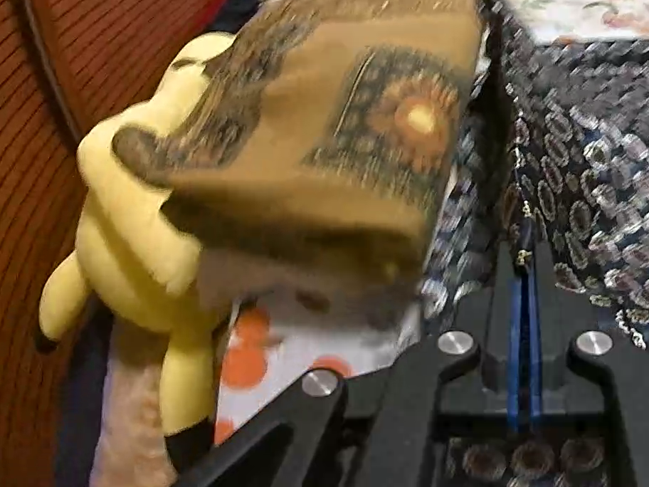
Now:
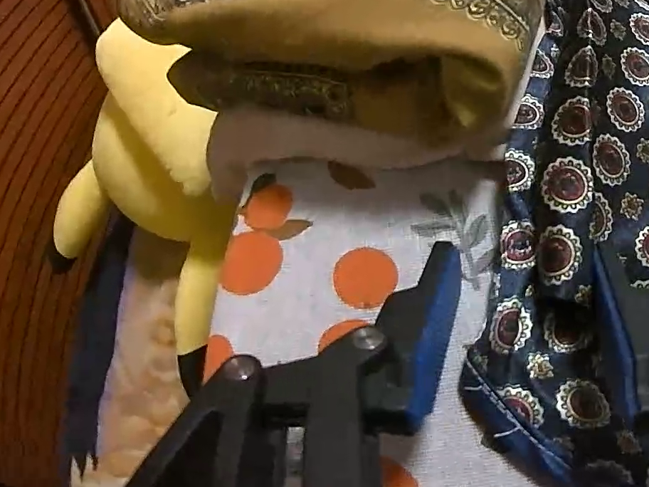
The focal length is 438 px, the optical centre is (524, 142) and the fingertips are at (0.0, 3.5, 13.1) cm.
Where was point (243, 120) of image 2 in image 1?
[226, 258]
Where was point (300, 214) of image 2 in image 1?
[277, 330]
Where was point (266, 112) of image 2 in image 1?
[243, 254]
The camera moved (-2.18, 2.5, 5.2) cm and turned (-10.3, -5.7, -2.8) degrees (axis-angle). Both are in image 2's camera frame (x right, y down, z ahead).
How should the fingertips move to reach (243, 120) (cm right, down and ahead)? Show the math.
In image 1: (226, 258)
Lens distortion: too large to triangulate
Depth by eye ≈ 13.8 cm
Right of the camera ≈ -10.4 cm
Down from the camera ≈ -0.8 cm
From the fingertips = (right, down, depth) − fingertips = (-10.4, -0.8, 13.8) − (0.0, 3.5, 13.1) = (-10.4, -4.3, 0.7) cm
Is that point where the fingertips would close? no
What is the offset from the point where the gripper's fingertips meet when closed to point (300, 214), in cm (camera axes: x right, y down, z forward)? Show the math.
In image 1: (277, 330)
Lens distortion: too large to triangulate
Depth by eye ≈ 13.6 cm
Right of the camera ≈ -7.8 cm
Down from the camera ≈ 2.5 cm
From the fingertips = (right, down, depth) − fingertips = (-7.8, 2.5, 13.6) − (0.0, 3.5, 13.1) = (-7.8, -1.0, 0.5) cm
Is that point where the fingertips would close? no
